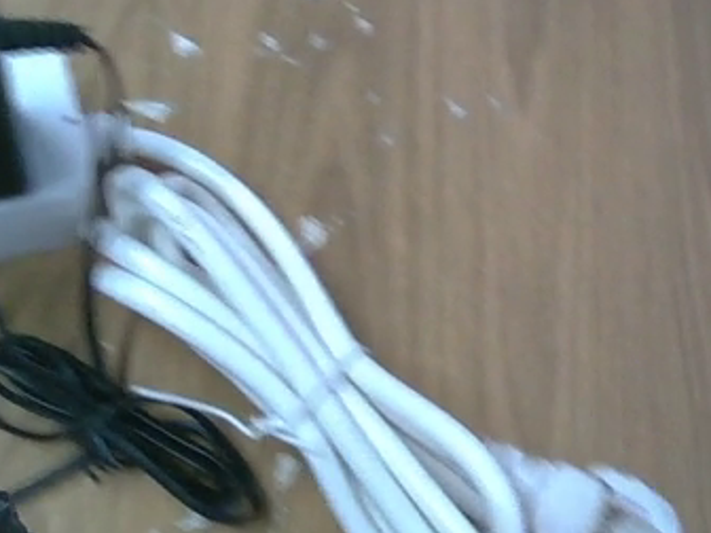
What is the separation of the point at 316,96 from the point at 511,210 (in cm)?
7.2

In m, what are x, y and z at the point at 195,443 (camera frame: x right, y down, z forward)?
(-0.038, 0.043, 0.205)

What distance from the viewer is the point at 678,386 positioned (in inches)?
10.12

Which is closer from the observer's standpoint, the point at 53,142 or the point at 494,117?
the point at 53,142

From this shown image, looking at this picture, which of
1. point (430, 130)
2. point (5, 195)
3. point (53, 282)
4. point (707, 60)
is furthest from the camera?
point (707, 60)

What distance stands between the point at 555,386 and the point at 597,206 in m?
0.066

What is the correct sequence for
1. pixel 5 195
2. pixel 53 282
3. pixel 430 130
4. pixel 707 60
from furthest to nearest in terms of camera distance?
pixel 707 60, pixel 430 130, pixel 53 282, pixel 5 195

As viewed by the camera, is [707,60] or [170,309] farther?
[707,60]

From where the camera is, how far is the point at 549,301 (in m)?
0.256

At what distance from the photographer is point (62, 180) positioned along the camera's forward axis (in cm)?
19.9

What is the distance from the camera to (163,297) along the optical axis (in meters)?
0.194

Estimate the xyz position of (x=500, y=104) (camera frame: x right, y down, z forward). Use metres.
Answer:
(0.049, -0.055, 0.278)

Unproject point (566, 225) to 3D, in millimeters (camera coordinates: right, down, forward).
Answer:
(69, -14, 268)

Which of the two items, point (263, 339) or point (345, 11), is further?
point (345, 11)

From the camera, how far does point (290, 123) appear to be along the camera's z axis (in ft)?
0.836

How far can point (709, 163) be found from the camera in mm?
293

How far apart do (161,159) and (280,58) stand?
0.057m

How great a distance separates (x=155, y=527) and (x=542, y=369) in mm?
117

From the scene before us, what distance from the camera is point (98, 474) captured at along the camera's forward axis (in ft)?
0.679

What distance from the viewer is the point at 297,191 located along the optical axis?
9.75 inches

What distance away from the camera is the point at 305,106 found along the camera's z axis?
25.8 cm

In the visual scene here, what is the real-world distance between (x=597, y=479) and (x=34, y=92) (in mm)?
164

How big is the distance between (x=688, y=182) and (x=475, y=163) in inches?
3.26
